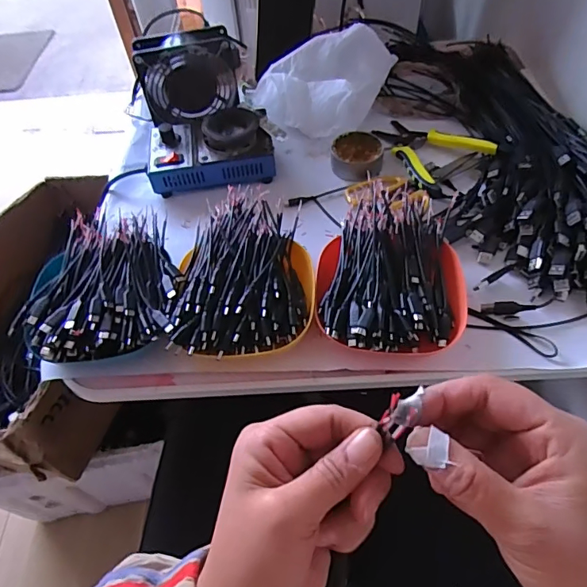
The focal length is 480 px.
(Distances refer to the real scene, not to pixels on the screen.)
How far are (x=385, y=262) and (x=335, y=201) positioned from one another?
15.2 cm

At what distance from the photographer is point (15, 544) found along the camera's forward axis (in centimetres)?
83.9

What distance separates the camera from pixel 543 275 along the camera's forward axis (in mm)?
458

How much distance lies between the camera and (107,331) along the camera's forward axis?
0.423 m

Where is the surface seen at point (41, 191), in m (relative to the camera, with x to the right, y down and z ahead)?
(-0.436, -0.176, 0.832)

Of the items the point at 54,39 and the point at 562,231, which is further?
the point at 54,39

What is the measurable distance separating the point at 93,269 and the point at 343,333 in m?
0.246

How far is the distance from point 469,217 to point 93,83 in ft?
5.368

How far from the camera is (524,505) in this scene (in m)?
0.206

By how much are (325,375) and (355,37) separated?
424mm

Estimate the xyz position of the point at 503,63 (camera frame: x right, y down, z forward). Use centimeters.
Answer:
(29.5, -32.4, 67.5)

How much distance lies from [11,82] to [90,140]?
2.383ft

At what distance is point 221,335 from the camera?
0.419 m

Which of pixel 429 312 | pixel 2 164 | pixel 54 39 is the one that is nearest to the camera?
pixel 429 312

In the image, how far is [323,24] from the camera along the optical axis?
0.695 metres

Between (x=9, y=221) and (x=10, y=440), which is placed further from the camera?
(x=9, y=221)

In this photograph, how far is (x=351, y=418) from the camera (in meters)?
0.247

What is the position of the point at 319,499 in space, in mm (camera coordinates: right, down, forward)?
(12, 94, 220)

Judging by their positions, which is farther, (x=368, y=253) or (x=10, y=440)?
(x=10, y=440)

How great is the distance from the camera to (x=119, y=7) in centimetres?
122.6

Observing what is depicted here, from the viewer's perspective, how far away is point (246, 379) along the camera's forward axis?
442 mm

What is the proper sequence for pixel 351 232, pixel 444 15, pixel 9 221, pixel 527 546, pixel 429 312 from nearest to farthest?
pixel 527 546 → pixel 429 312 → pixel 351 232 → pixel 9 221 → pixel 444 15

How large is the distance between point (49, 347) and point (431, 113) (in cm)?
53.4
